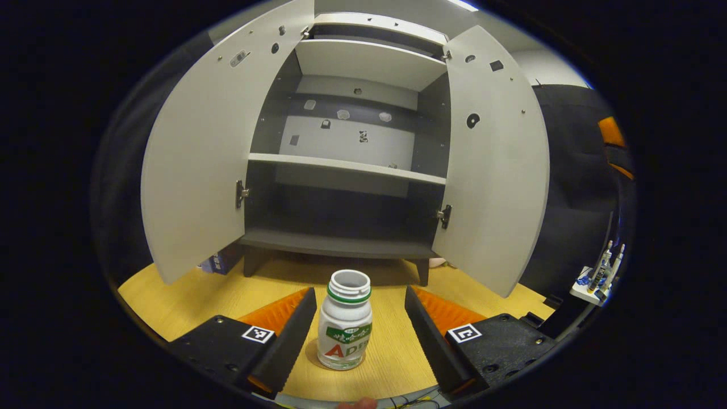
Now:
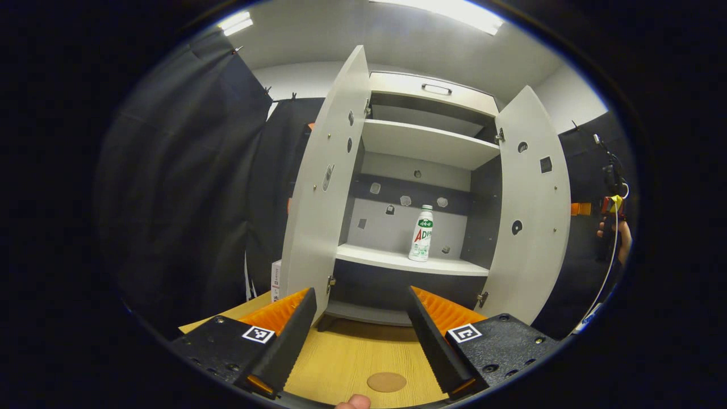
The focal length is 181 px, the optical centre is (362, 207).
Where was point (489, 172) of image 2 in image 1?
[435, 87]
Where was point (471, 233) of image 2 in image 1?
[420, 149]
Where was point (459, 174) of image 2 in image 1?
[404, 94]
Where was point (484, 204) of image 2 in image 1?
[432, 122]
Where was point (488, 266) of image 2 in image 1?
[444, 174]
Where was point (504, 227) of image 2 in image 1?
[457, 125]
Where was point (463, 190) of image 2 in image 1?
[409, 108]
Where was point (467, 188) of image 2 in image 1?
[414, 107]
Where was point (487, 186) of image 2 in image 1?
[433, 100]
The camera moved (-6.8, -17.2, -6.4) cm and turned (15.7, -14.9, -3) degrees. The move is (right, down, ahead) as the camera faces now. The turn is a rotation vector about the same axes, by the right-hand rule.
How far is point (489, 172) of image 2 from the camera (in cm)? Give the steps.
Match in image 1: (435, 87)
Lens distortion: too large to triangulate
Depth by eye ~ 53.4 cm
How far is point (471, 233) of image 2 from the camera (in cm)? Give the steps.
Match in image 1: (420, 149)
Lens distortion: too large to triangulate
Depth by eye ~ 62.4 cm
